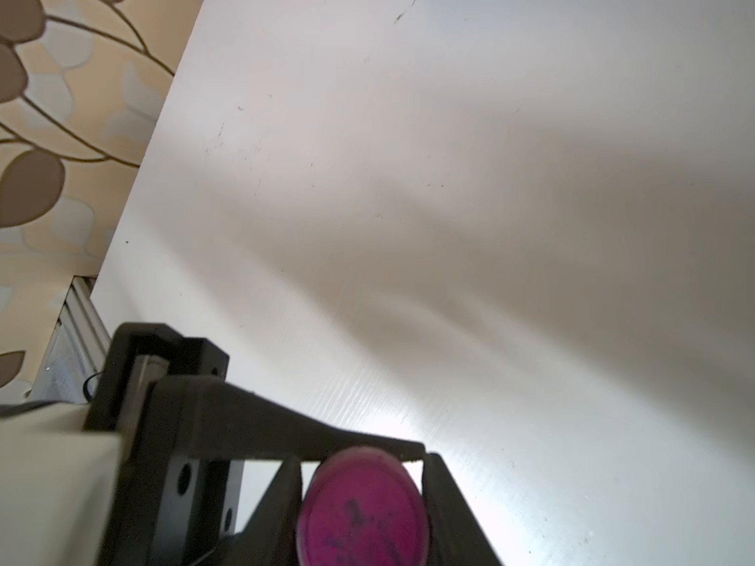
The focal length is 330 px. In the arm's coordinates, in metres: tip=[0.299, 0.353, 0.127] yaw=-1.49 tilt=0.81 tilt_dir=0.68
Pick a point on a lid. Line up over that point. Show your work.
Lid: pixel (363, 515)
Going straight down, the gripper lands at: (459, 417)
Gap right in the picture ≈ 0.013 m, after correcting for the viewing angle (in raw pixels, the point is left of the landing spot)
Gap up in the picture ≈ 0.002 m
Picture right, in the arm's axes = (cos(yaw), sin(yaw)) = (cos(-1.49), sin(-1.49)) = (0.081, -0.997)
Picture up, in the arm's axes = (-sin(yaw), cos(yaw)) = (0.997, 0.081)
Move = gap right × picture right + gap up × picture up = 0.013 × (0.081, -0.997) + 0.002 × (0.997, 0.081) = (0.003, -0.013) m
Goal = tip + move = (0.299, 0.353) + (0.003, -0.013) = (0.302, 0.340) m
Length of the move = √(0.003² + (-0.013)²) = 0.013 m
Already lined up (within 0.02 m)? 0.013 < 0.02, so yes
